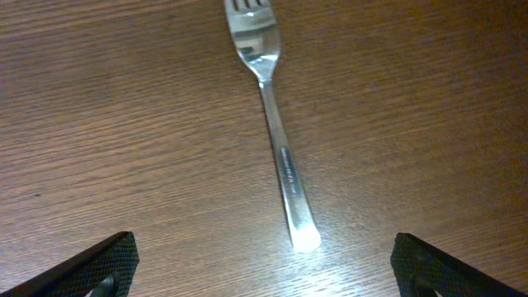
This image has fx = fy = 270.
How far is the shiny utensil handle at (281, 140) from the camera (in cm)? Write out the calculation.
Physical size ≈ 11.8 cm
Opposite edges: (266, 80), (309, 250)
Apparent size = √((309 − 266)² + (250 − 80)²) = 175 px
Distance from the camera = focal length × physical size ÷ apparent size = 270 × 11.8 ÷ 175 = 18.2 cm
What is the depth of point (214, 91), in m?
0.166
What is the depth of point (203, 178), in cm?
17.1
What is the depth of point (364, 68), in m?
0.175
